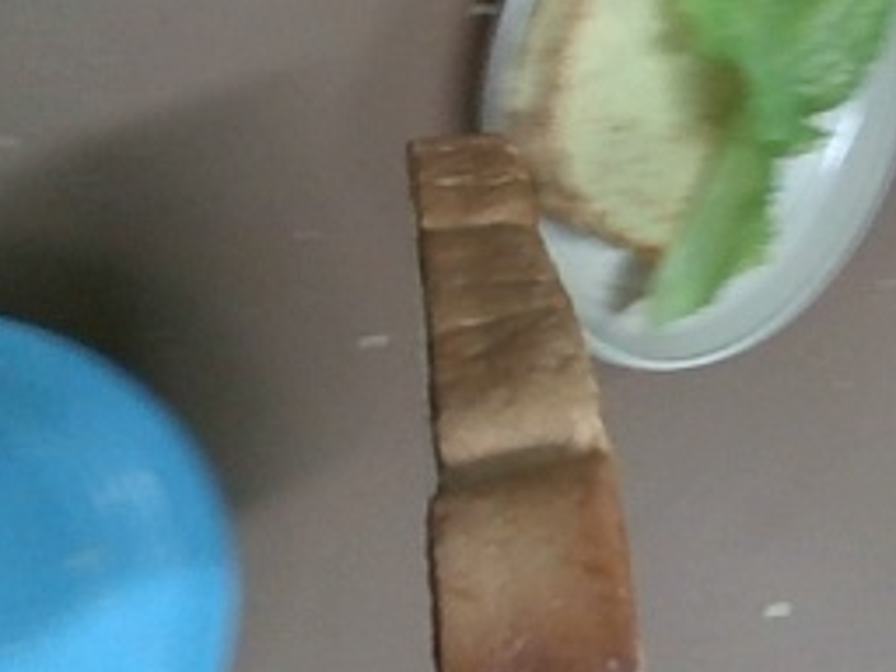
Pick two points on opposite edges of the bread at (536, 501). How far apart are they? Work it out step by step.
Actual size ~ 1.9 cm
Opposite edges: (432, 508), (617, 496)
Size in pixels = sqrt((617 - 432)**2 + (508 - 496)**2) = 185 px
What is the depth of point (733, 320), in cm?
50.8
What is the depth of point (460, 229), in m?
0.185
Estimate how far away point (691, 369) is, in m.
0.532
